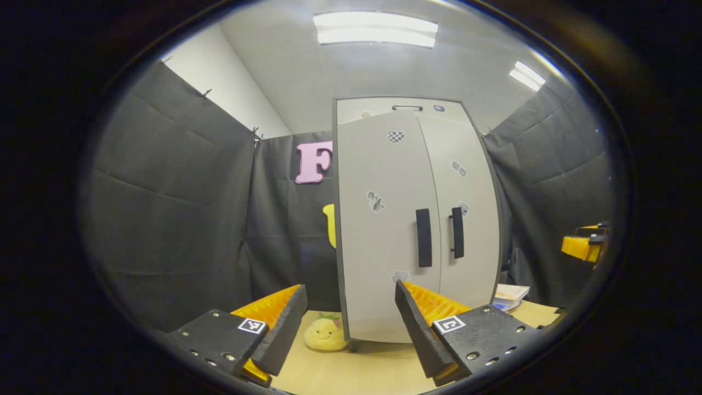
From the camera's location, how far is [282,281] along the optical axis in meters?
0.804

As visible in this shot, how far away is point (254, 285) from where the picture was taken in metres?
0.796

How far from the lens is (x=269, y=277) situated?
0.808 m

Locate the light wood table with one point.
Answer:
(356, 372)
